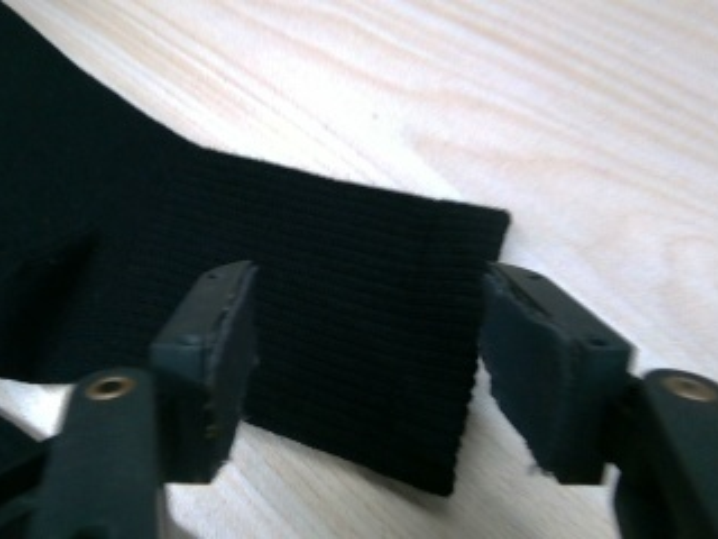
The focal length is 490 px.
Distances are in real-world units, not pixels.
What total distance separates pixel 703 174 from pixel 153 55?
0.184m

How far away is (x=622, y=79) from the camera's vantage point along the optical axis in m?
0.160

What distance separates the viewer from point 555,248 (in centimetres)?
13.8

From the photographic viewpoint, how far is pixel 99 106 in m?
0.165

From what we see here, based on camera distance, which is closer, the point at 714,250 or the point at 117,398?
the point at 117,398

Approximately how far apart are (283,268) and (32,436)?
2.79 inches

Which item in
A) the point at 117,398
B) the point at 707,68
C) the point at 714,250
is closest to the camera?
the point at 117,398

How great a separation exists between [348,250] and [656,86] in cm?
11.5

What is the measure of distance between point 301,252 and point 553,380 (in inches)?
2.81

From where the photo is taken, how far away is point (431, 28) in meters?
0.173

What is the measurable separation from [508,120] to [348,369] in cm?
9.9

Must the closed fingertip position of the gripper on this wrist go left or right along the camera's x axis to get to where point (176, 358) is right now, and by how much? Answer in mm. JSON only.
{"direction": "left", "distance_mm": 27}

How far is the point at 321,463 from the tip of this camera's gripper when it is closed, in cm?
4.2

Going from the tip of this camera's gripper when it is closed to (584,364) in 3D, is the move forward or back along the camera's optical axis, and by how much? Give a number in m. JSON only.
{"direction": "back", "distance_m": 0.044}

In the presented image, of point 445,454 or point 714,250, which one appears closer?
point 445,454

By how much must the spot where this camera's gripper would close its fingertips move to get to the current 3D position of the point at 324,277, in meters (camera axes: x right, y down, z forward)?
(-0.010, -0.005, 0.007)

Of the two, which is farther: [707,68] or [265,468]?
[707,68]

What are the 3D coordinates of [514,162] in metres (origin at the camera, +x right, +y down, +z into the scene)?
(0.047, -0.032, 0.150)

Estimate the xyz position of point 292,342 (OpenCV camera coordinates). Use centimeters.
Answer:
(-1.5, 1.6, 10.9)

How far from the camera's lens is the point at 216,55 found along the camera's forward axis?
173 millimetres

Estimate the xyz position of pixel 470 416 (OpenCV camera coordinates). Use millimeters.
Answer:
(27, 36, 121)

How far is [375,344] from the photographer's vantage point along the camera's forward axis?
106mm

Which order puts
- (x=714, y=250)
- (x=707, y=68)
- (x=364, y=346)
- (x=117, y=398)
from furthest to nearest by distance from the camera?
(x=707, y=68)
(x=714, y=250)
(x=364, y=346)
(x=117, y=398)

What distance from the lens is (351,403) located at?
0.337ft

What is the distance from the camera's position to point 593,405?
70mm

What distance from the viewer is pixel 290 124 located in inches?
6.26
